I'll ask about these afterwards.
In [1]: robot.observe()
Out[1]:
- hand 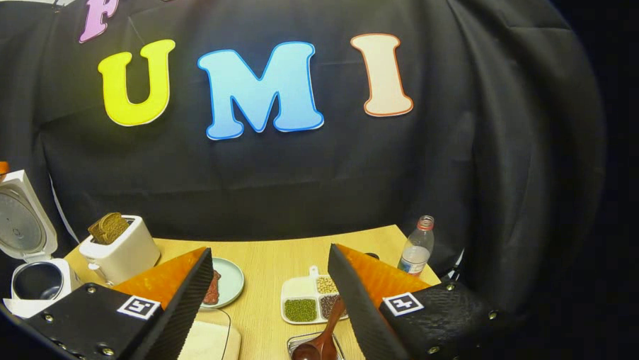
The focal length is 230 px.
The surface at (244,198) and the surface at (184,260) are 56cm apart.
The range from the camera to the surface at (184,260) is 11cm.
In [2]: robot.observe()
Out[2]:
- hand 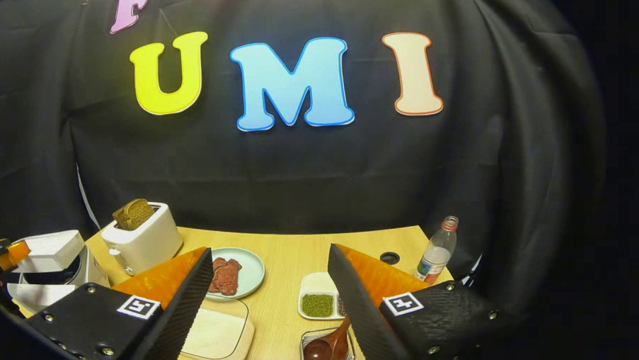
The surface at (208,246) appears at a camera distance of 59cm.
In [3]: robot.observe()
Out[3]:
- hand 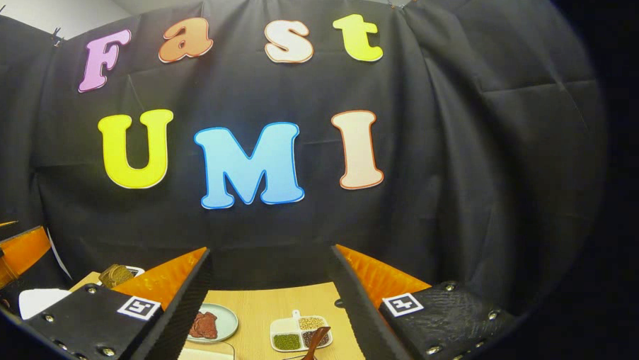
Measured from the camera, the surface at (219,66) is 65cm away.
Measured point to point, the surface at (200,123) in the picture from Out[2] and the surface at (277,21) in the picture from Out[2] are 44cm apart.
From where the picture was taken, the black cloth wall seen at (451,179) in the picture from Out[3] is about 79cm away.
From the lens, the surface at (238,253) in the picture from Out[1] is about 59cm away.
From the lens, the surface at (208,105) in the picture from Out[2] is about 58cm away.
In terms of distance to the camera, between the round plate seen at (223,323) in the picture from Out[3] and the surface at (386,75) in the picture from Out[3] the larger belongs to the surface at (386,75) in the picture from Out[3].
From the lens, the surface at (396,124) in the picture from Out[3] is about 84cm away.
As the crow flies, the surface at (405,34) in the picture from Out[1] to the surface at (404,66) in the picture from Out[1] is 15cm.
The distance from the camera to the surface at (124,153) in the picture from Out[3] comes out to 54cm.
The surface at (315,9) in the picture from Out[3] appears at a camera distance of 78cm.
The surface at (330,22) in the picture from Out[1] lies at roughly 55cm from the camera.
